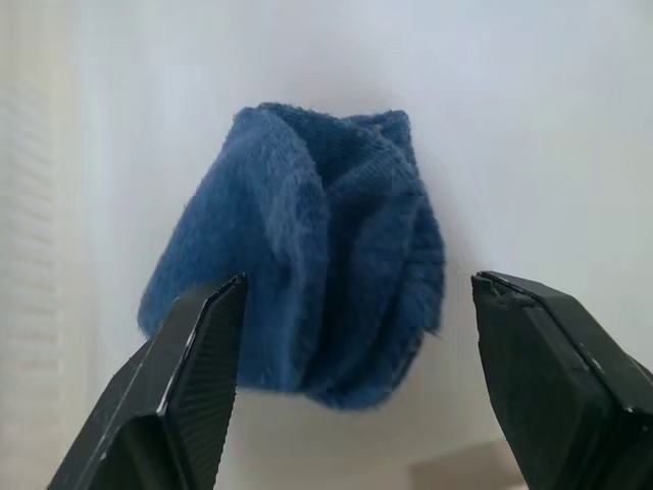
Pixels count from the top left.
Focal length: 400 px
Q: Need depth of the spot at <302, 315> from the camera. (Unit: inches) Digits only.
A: 4
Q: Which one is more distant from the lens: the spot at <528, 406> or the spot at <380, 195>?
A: spot at <380, 195>
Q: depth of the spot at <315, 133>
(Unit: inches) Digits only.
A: 4
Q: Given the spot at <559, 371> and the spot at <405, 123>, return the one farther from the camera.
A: spot at <405, 123>
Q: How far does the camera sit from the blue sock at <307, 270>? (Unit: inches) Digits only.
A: 4
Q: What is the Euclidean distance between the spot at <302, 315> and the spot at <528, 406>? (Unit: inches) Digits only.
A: 2
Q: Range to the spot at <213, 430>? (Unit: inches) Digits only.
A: 3
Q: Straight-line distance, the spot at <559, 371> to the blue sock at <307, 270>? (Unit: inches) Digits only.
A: 2
